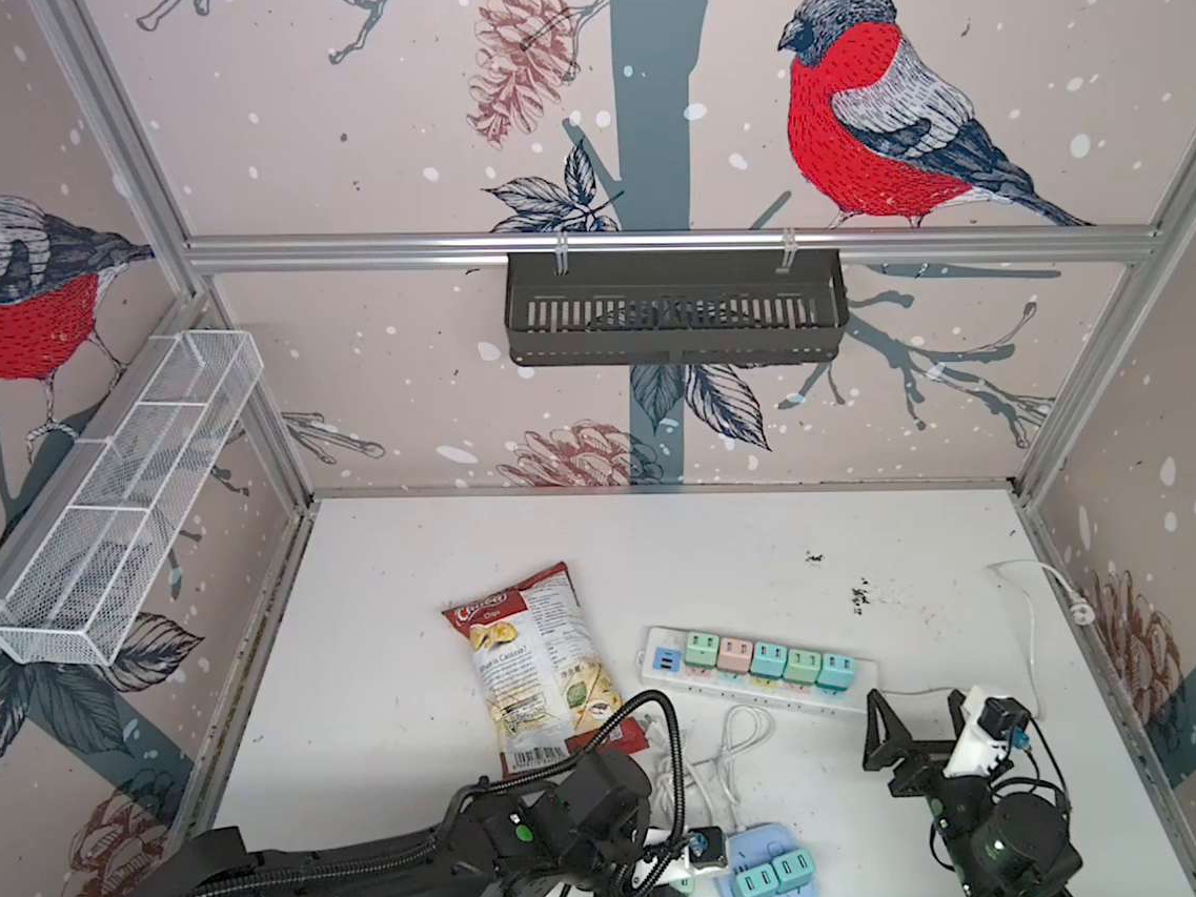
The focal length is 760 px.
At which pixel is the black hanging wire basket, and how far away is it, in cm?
(565, 308), 95.6 cm
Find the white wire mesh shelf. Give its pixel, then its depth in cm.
(76, 597), 71.5 cm
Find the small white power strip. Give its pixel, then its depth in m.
(723, 555), 1.127 m
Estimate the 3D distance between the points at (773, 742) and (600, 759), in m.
0.377
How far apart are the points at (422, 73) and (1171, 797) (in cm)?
122.6
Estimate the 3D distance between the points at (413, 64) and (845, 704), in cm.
87.9
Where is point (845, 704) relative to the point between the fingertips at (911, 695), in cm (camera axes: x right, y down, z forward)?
-2.7, 3.8, 14.9
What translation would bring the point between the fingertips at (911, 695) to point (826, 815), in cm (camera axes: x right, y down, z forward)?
-6.6, 15.7, 9.0
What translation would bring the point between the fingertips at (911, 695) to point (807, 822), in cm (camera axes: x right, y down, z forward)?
-9.0, 16.3, 8.3
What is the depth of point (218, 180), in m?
0.899
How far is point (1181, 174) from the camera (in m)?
0.881
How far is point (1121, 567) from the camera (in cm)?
104.5
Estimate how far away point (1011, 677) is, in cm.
101.5
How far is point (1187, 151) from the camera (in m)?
0.869
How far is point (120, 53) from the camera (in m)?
0.793
